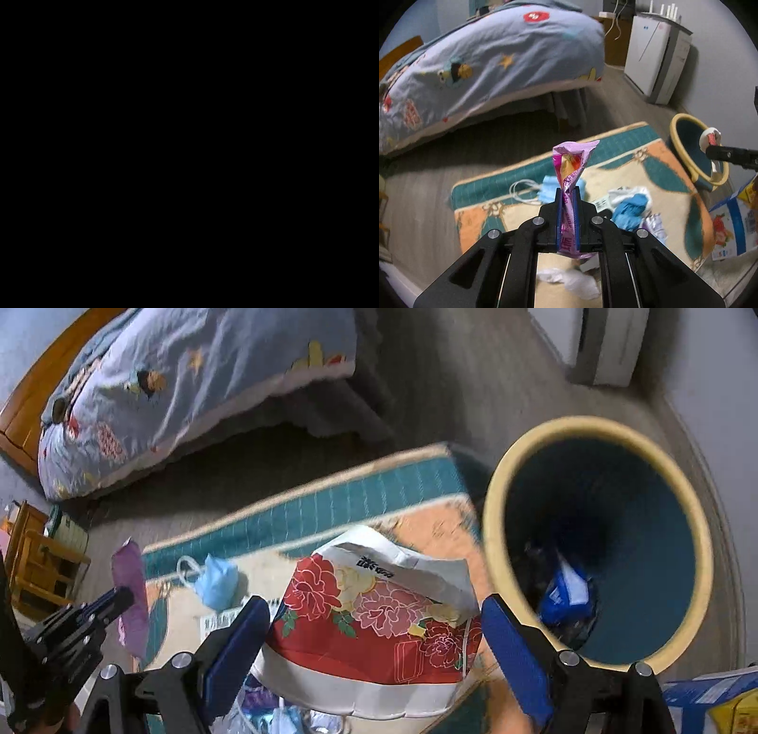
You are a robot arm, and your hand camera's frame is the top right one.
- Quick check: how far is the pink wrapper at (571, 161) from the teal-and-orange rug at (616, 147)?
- 21.5 centimeters
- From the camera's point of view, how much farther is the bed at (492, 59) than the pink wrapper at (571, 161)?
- 18.4 centimeters
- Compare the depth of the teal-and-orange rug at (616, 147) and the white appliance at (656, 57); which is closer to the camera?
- The teal-and-orange rug
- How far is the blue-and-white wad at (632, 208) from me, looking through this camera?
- 19.4 centimeters
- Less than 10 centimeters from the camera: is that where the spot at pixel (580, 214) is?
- Yes
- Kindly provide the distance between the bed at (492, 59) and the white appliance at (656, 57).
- 81.7 centimeters
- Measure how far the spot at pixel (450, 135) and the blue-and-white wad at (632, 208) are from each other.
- 94.0 centimeters
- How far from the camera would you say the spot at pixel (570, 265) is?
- 18.6 centimeters
